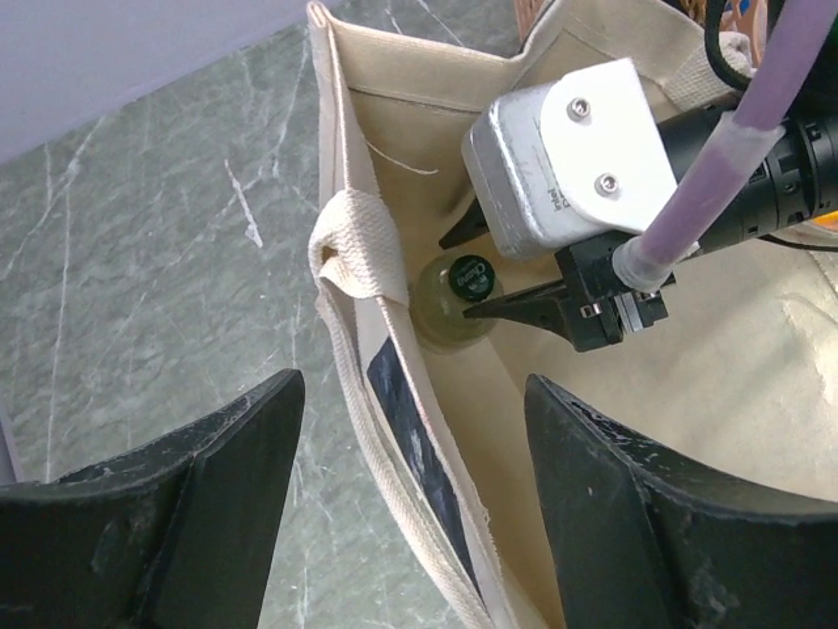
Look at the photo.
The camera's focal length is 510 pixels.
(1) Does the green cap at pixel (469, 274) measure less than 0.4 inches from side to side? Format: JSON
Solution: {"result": false}
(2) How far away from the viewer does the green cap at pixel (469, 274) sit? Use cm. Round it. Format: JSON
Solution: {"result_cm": 29}
